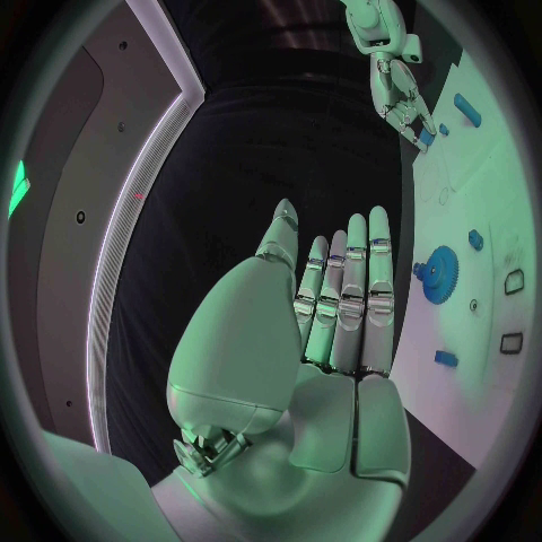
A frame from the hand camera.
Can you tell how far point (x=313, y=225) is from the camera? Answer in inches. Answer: about 22.5 in
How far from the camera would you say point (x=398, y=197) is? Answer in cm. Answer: about 50.5 cm
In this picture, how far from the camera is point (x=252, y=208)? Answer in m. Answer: about 0.653 m
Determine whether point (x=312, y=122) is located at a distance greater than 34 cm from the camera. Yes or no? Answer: yes
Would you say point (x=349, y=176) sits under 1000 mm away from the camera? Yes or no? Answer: yes
